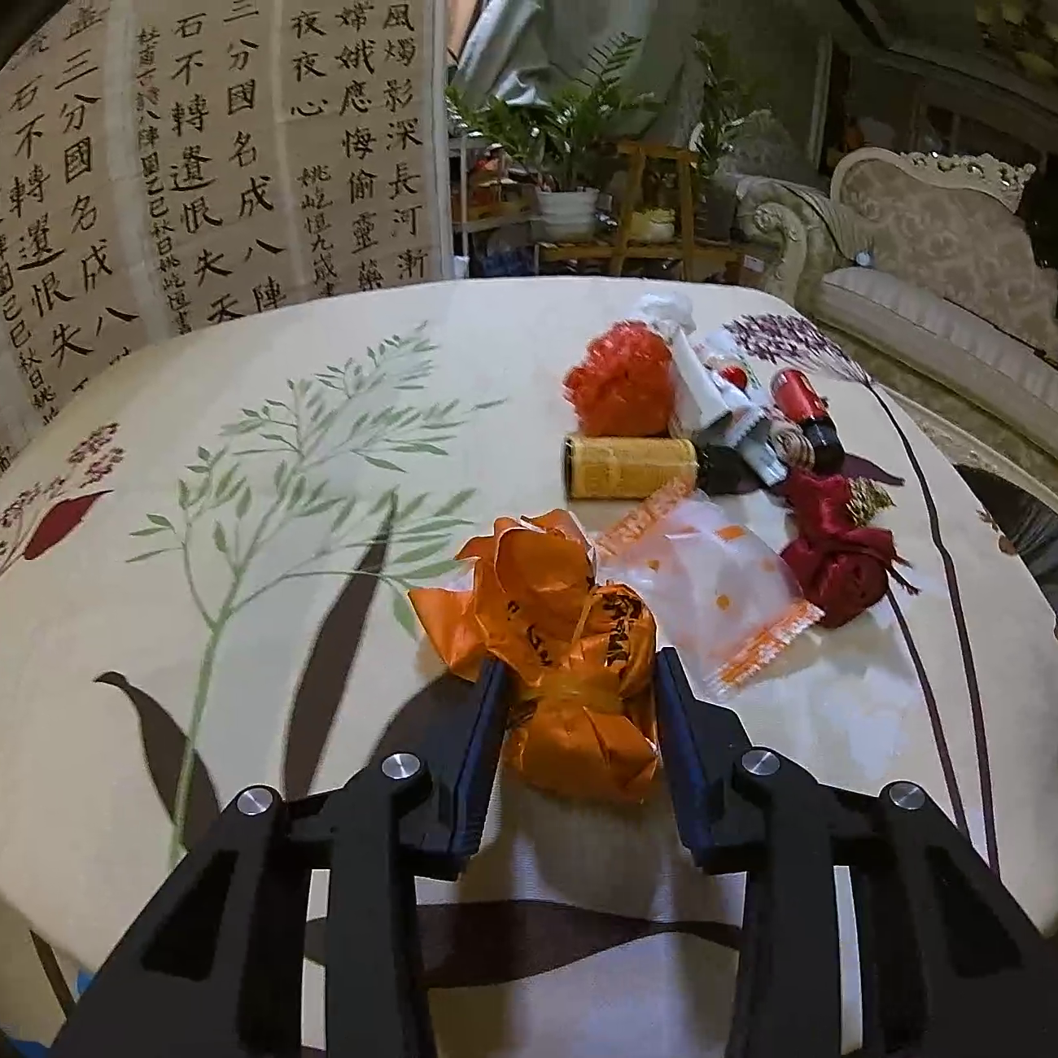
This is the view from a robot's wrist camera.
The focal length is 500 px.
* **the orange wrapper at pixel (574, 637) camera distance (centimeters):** 11
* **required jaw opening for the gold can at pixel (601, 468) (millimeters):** 24
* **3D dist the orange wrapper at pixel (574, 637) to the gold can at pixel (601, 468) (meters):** 0.09
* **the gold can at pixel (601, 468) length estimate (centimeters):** 5
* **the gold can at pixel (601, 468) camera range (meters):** 0.19
